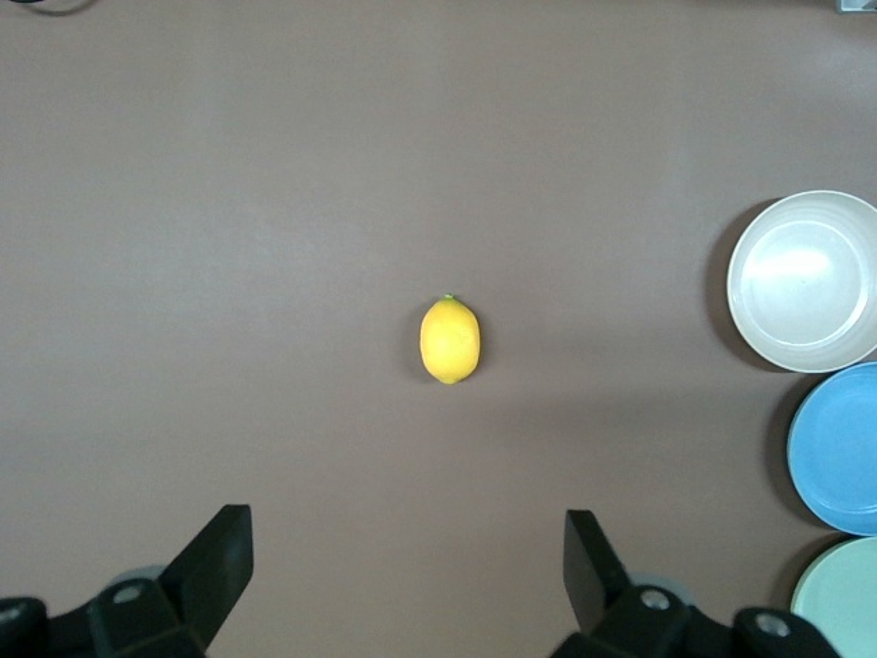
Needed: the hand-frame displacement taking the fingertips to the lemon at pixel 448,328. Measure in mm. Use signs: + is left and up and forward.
[-16, 36, 382]

